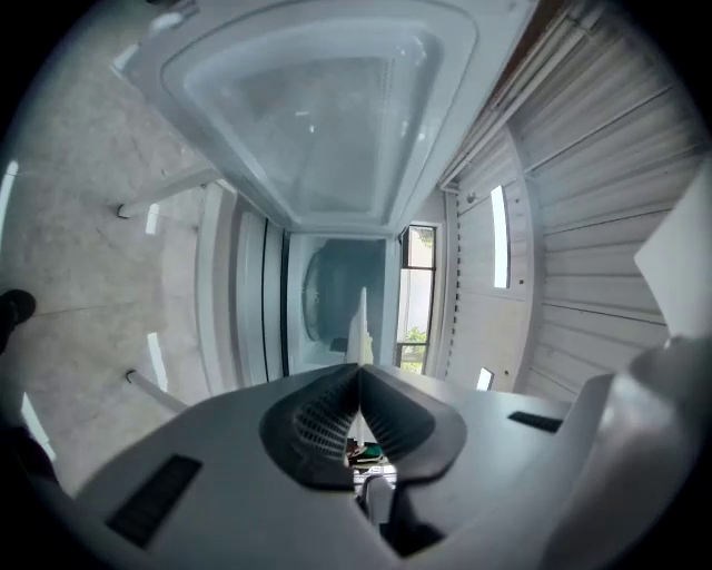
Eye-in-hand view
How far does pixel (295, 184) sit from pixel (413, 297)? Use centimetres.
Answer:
Around 323.9 centimetres, point to point.
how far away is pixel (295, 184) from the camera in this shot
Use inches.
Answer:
6.5 inches.
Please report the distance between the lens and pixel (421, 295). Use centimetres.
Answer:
It's about 315.8 centimetres away.
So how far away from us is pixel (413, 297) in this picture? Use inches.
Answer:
The depth is 124.6 inches.
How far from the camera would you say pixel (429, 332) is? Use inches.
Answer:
I'd say 124.3 inches.
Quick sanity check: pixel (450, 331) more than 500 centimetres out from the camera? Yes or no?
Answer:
no
